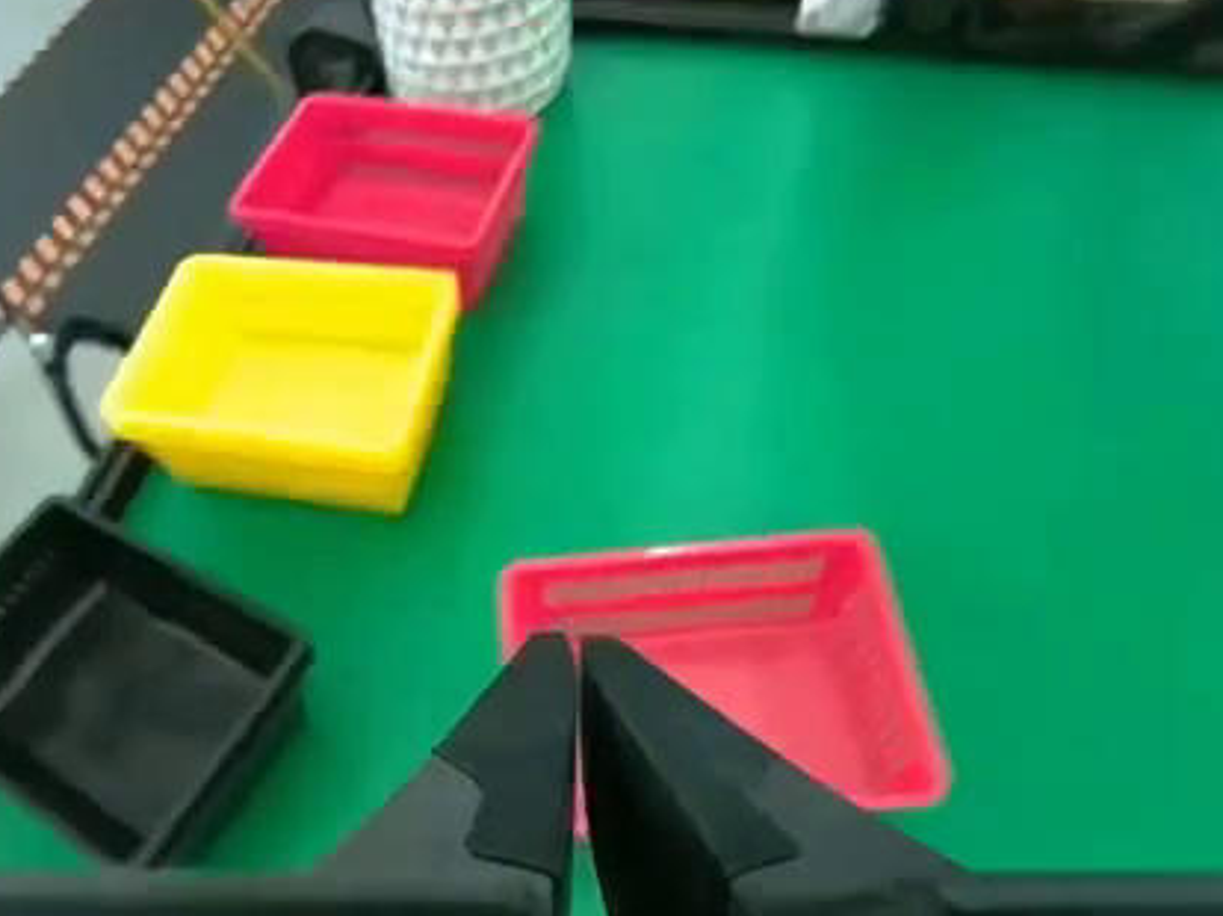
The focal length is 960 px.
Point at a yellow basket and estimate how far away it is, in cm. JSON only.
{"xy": [279, 388], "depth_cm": 52.3}
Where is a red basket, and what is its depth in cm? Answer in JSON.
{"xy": [763, 616], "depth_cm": 42.5}
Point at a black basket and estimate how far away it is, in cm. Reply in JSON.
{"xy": [101, 675], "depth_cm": 44.2}
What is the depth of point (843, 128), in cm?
61.6
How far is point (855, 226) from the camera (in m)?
0.566
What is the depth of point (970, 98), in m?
0.618
